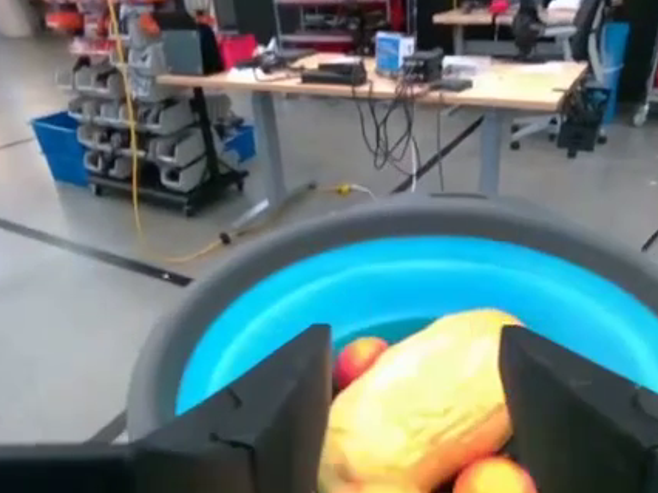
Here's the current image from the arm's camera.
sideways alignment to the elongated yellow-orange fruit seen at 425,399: Right by 0.9 centimetres.
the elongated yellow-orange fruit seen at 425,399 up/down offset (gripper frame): Down by 5.3 centimetres.
